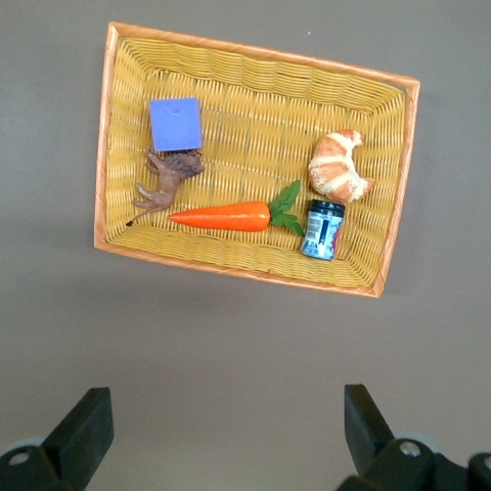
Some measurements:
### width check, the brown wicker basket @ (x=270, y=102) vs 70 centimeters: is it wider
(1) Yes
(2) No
2

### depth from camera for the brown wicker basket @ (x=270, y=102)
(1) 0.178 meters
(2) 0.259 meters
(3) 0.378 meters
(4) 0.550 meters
4

